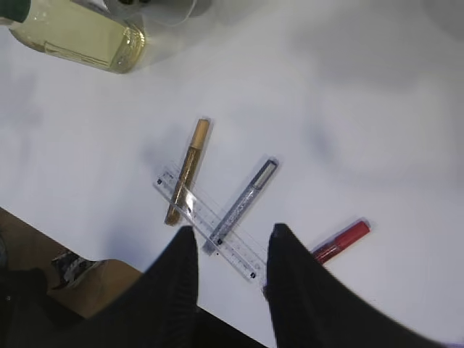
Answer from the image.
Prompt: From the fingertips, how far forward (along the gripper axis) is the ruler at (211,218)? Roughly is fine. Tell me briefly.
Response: 24 centimeters or so.

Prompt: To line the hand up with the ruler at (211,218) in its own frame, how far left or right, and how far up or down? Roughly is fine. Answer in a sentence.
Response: Move 2 centimeters to the left and 16 centimeters down.

